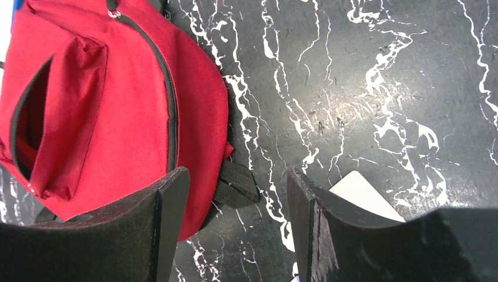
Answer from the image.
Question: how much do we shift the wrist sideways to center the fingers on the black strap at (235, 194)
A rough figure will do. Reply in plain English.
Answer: The TCP must translate sideways to align with the black strap at (235, 194), by 8 millimetres left.

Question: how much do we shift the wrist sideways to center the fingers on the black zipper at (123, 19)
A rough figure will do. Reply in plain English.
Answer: The TCP must translate sideways to align with the black zipper at (123, 19), by 131 millimetres left.

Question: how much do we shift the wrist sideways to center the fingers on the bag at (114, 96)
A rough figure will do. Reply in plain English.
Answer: The TCP must translate sideways to align with the bag, by 158 millimetres left.

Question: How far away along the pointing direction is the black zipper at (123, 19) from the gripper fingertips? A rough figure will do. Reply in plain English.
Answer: Only counting the approach direction, the black zipper at (123, 19) is forward of the fingertip plane by 208 millimetres.

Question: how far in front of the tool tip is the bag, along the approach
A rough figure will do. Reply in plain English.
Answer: Along the gripper's pointing direction, the bag lies ahead of the fingertips by 167 millimetres.

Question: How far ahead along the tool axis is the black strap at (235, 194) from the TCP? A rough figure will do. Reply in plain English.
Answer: The axial distance from the jaws to the black strap at (235, 194) is 74 millimetres.

